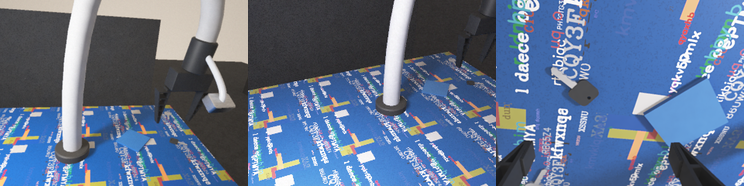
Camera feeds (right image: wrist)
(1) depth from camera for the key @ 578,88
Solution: about 7.8 in
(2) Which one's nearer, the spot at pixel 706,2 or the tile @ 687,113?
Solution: the spot at pixel 706,2
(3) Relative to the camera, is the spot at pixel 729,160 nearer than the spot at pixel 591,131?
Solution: no
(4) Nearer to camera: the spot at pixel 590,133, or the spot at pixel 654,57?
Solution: the spot at pixel 654,57
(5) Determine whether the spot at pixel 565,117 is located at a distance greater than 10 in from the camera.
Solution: no
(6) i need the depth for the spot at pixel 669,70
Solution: about 8.1 in
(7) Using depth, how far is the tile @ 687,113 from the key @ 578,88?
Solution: about 5.1 in
